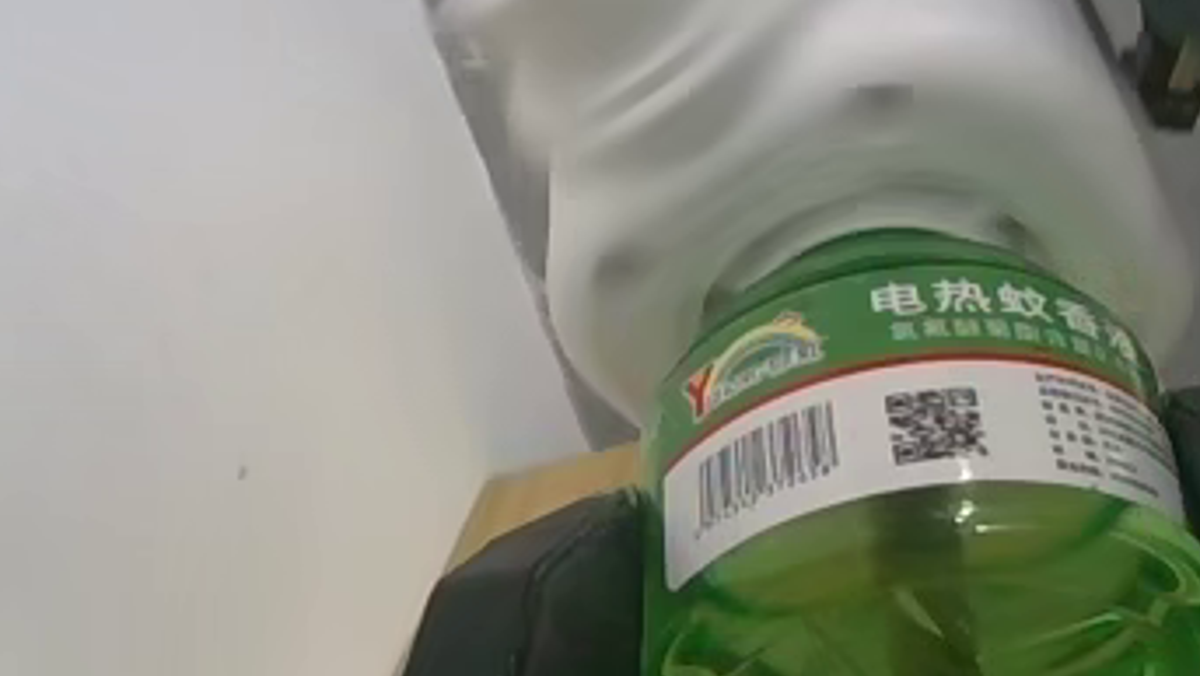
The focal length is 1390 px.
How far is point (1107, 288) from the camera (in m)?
0.118
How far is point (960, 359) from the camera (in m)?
0.093
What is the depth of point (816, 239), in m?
0.110
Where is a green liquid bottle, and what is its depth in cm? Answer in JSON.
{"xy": [935, 597], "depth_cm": 9.0}
